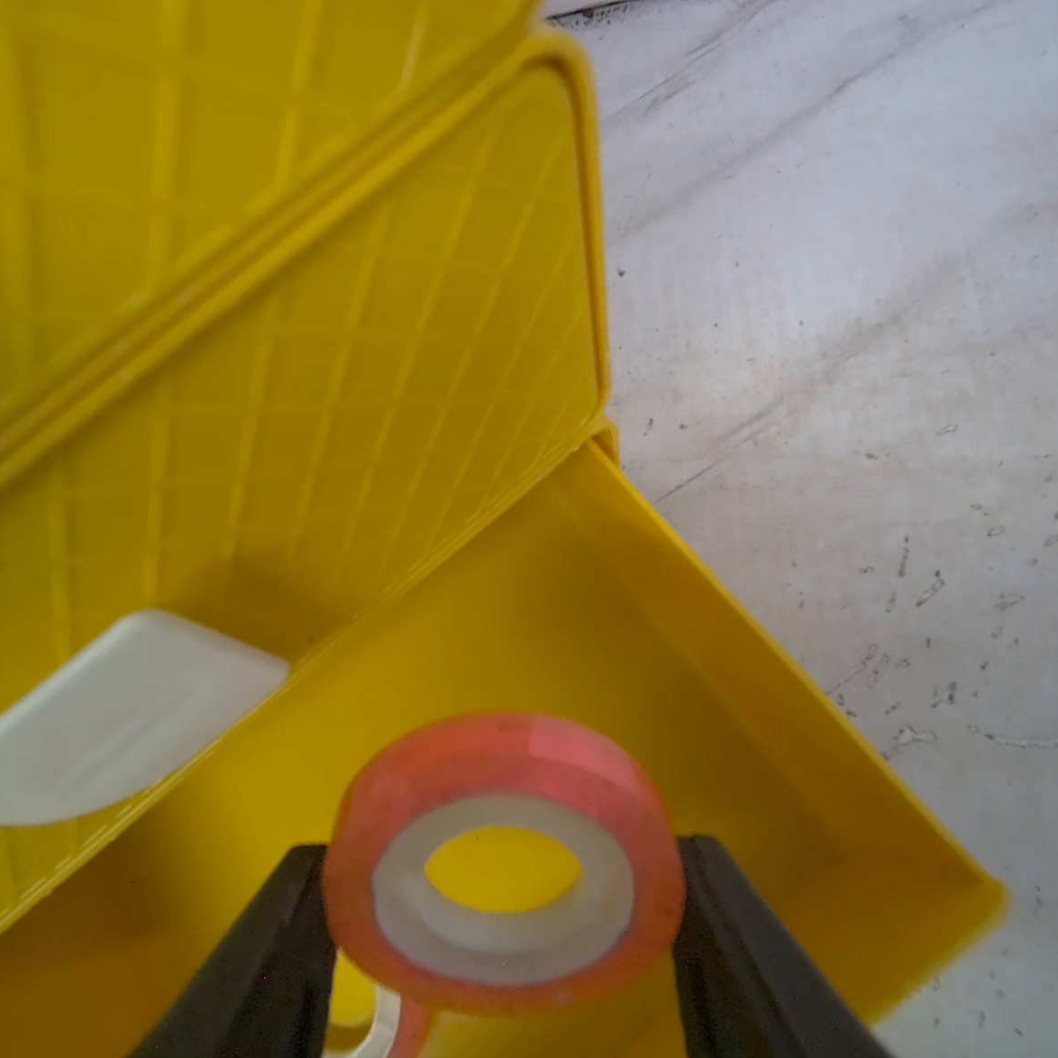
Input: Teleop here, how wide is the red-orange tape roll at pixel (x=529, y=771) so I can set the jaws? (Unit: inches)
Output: 1.7 inches
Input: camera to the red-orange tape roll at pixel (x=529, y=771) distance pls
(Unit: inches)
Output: 2.8 inches
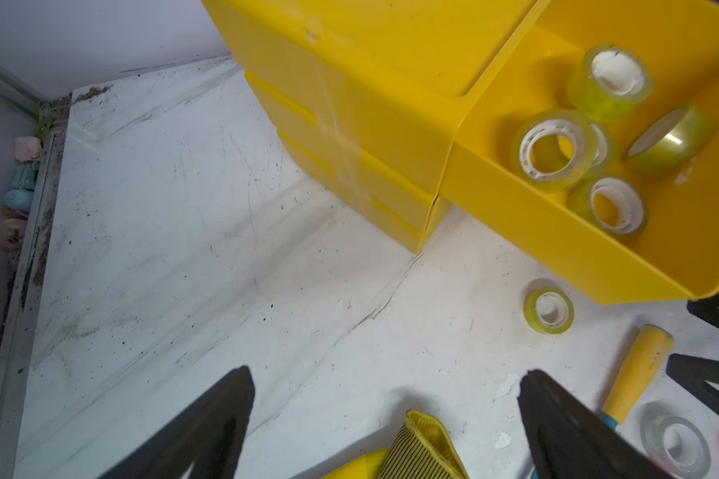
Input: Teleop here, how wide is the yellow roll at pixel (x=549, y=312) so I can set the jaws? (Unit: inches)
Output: 2.0 inches
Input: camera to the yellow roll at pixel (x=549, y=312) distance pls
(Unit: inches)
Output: 12.4 inches
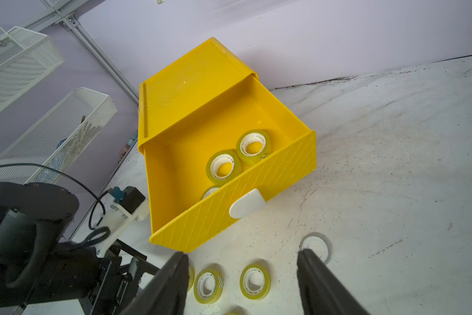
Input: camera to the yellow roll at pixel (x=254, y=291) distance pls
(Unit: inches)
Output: 11.8 inches
